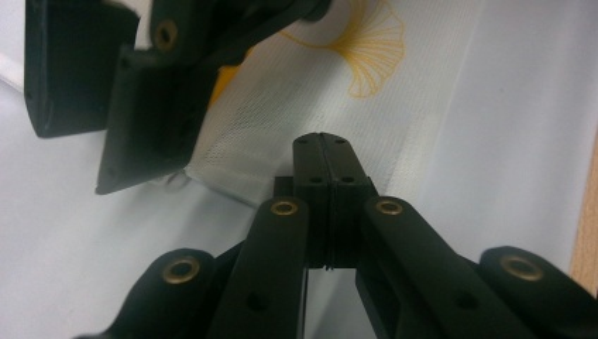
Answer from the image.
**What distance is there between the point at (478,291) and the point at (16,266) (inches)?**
5.3 inches

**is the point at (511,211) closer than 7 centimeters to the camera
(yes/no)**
no

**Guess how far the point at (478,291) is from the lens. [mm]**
42 millimeters

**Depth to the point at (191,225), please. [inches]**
4.2 inches

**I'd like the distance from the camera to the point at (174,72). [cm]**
6.6 centimeters

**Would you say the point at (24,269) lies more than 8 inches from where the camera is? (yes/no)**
no

